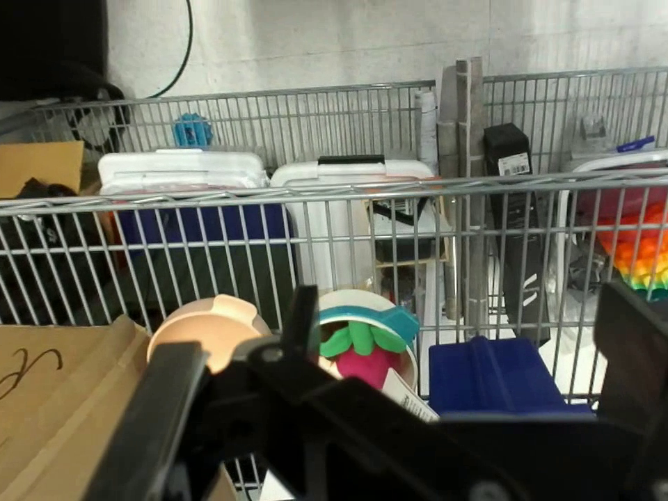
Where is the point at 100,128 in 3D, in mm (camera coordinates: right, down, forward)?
(-546, -287, 1240)

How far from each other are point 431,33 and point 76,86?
731mm

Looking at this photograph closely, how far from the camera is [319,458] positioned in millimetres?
97

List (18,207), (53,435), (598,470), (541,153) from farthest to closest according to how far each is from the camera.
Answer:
1. (541,153)
2. (18,207)
3. (53,435)
4. (598,470)

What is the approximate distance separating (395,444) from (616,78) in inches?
44.67

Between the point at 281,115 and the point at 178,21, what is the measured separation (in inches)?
12.80

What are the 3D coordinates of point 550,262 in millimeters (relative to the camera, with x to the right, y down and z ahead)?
(423, 24, 973)

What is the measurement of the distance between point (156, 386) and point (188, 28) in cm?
119.4

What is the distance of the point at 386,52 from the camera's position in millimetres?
1099

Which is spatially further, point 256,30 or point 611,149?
point 256,30

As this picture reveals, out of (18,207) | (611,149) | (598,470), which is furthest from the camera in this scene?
(611,149)

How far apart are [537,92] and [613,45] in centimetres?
19.1

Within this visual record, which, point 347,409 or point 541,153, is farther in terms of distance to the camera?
point 541,153

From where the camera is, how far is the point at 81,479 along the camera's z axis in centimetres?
43.9

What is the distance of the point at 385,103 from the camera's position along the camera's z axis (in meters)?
1.086

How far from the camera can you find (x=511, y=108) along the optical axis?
3.387 feet

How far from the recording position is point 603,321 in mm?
152

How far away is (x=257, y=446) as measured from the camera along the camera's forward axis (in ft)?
0.385

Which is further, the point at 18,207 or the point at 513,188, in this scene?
the point at 18,207

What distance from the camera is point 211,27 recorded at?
1135mm

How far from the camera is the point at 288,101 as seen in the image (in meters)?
1.119

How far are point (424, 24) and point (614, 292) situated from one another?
1046 millimetres

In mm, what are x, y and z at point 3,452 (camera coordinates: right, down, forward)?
(-240, 148, 390)
